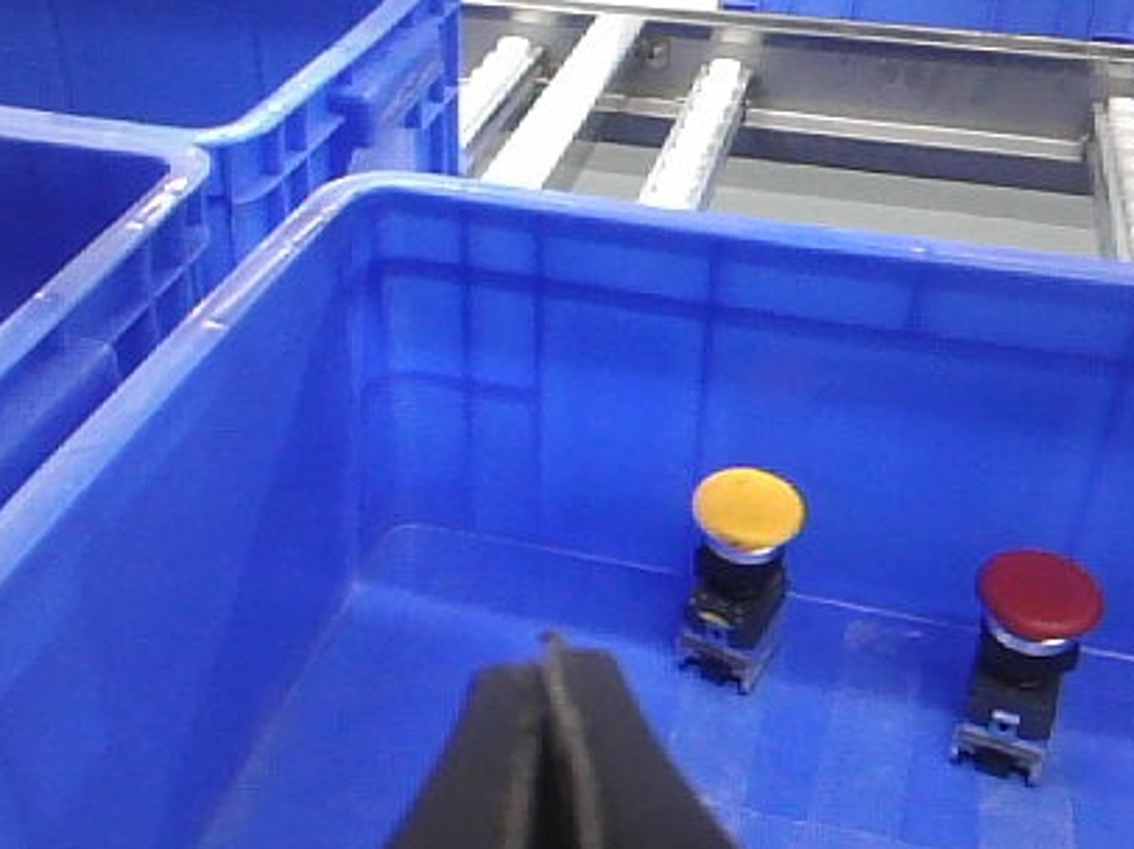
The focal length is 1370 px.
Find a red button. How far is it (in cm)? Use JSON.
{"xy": [1040, 593], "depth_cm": 45.0}
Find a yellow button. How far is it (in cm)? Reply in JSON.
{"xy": [747, 504], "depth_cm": 48.5}
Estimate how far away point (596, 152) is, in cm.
108.4
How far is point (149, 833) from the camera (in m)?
0.416
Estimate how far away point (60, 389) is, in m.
0.430
